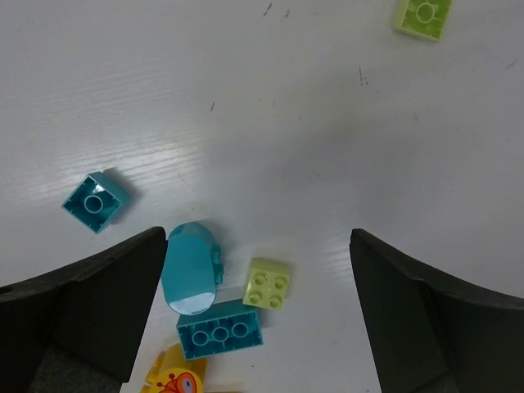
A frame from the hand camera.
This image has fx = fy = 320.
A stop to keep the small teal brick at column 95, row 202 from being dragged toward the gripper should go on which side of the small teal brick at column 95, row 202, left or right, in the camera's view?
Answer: right
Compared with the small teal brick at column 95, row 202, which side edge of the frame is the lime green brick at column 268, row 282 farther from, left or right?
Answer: left
